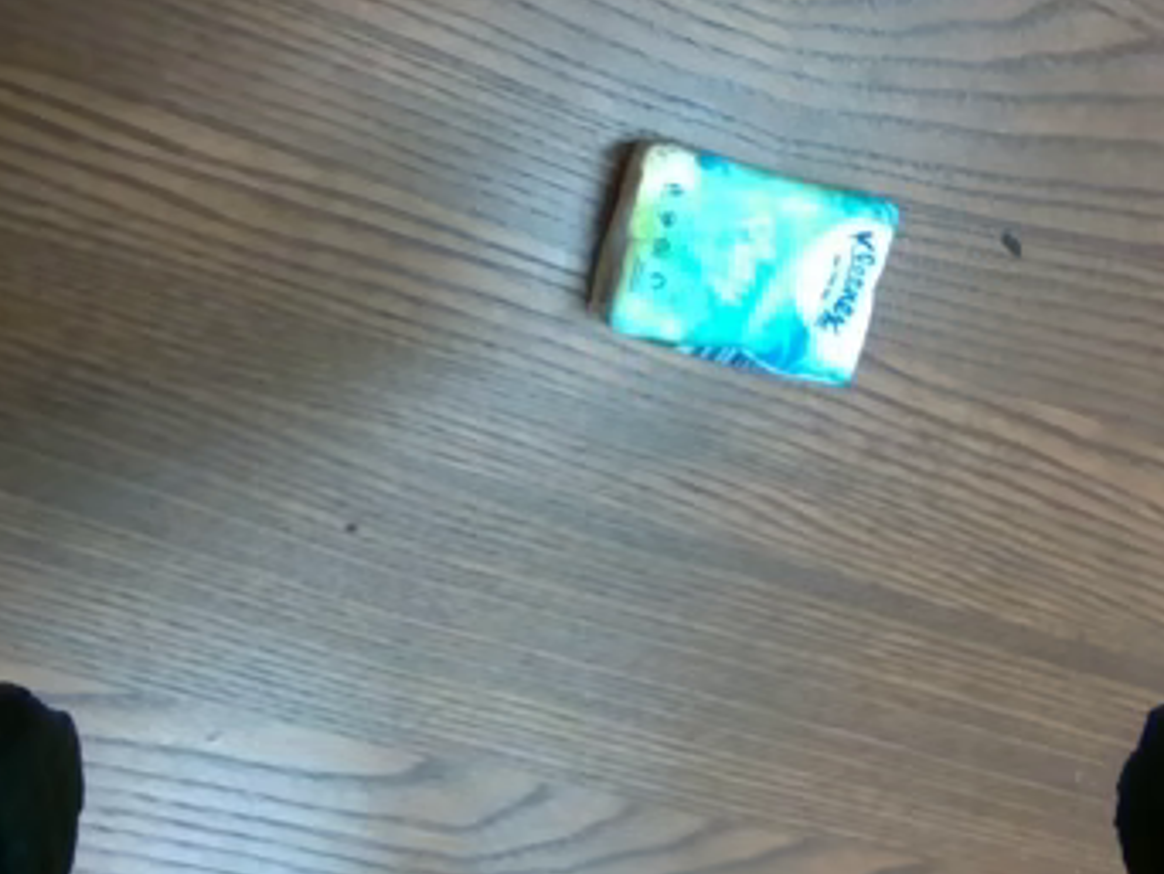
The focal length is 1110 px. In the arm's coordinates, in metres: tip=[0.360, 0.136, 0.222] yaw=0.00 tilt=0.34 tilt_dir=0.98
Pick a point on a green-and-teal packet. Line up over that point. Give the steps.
Green-and-teal packet: at (740, 253)
Going straight down, the gripper lands at: (432, 346)
Gap right in the picture ≈ 0.081 m
Gap up in the picture ≈ 0.028 m
Picture right, in the arm's axes = (cos(yaw), sin(yaw)) = (cos(0.00), sin(0.00)) = (1.000, 0.000)
Picture up, in the arm's axes = (-sin(yaw), cos(yaw)) = (0.000, 1.000)
Move = gap right × picture right + gap up × picture up = 0.081 × (1.000, 0.000) + 0.028 × (0.000, 1.000) = (0.081, 0.028) m
Goal = tip + move = (0.360, 0.136) + (0.081, 0.028) = (0.441, 0.164) m
Length of the move = √(0.081² + 0.028²) = 0.086 m
Lined up before moving (within 0.02 m)? 0.086 ≥ 0.02, so no
